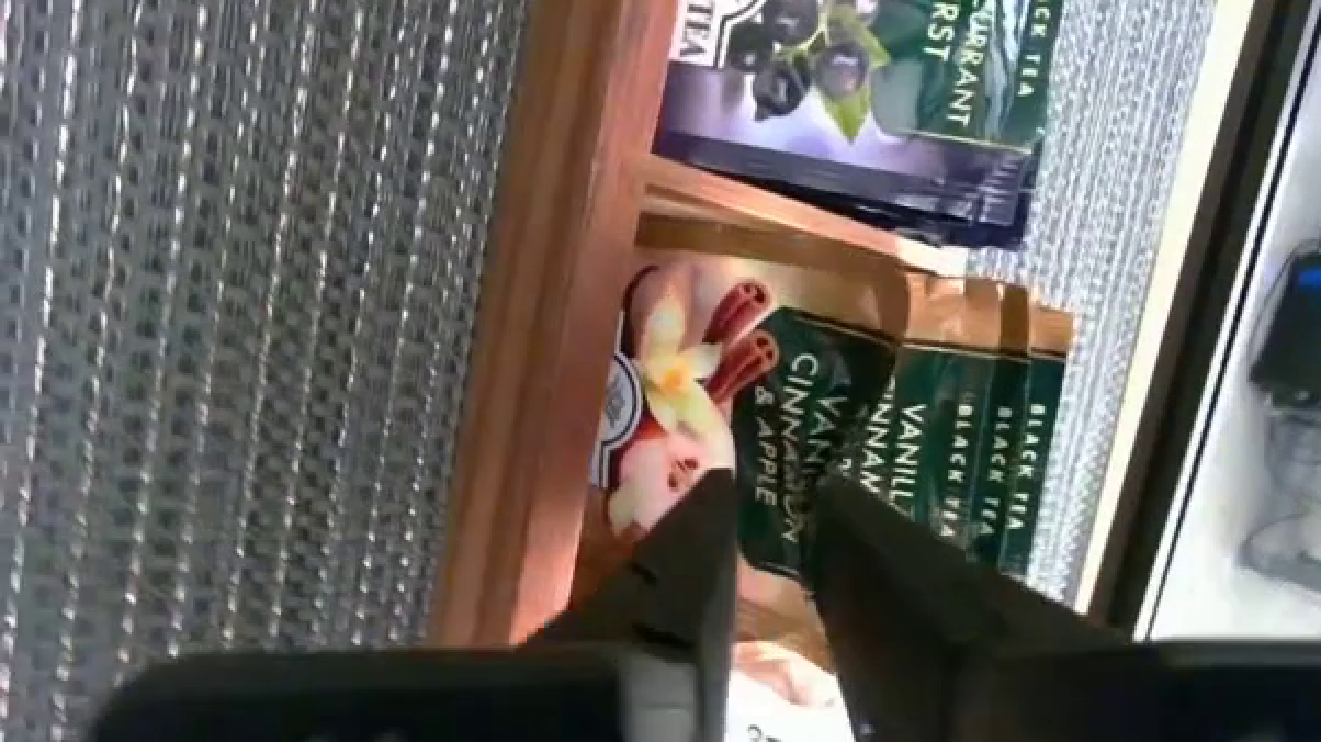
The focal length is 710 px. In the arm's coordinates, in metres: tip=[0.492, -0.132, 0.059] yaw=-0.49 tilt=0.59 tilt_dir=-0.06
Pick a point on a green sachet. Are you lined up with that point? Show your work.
Green sachet: pixel (823, 426)
Going straight down, the gripper lands at: (706, 463)
Error right in the image ≈ 0.017 m
Error up in the image ≈ 0.007 m
Image right, in the arm's axes = (cos(yaw), sin(yaw)) = (cos(-0.49), sin(-0.49)) = (0.882, -0.471)
Image up, in the arm's axes = (-sin(yaw), cos(yaw)) = (0.471, 0.882)
Move = error right · image right + error up · image up = 0.017 · (0.882, -0.471) + 0.007 · (0.471, 0.882) = (0.018, -0.002) m
Target = tip + move = (0.492, -0.132) + (0.018, -0.002) = (0.510, -0.134) m
Length of the move = √(0.018² + (-0.002)²) = 0.018 m
Lined up (within 0.02 m)? 0.018 < 0.02, so yes
